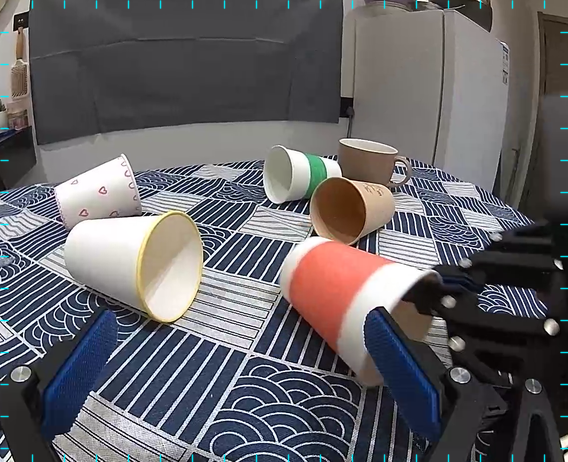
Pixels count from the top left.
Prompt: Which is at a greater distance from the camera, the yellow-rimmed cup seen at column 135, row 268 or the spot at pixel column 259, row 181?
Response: spot at pixel column 259, row 181

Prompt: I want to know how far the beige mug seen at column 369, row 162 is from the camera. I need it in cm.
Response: 44.9

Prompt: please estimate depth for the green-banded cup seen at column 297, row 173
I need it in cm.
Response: 36.7

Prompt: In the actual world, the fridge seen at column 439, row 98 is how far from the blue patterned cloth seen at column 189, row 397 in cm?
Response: 101.6

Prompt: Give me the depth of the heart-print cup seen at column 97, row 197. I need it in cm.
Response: 27.7

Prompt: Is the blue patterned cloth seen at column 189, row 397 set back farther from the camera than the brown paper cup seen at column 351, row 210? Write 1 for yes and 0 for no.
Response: 0

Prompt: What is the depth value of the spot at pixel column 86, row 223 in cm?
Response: 19.7

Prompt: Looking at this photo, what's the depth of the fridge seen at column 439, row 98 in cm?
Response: 82.6

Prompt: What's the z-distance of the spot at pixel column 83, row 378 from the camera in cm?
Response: 7.2

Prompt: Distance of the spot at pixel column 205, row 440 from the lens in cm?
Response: 12.4

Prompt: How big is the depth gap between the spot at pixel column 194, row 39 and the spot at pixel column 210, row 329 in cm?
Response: 64.1

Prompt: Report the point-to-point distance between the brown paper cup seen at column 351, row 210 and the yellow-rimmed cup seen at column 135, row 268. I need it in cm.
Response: 24.6

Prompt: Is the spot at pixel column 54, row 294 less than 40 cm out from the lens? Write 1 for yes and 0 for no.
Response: 1

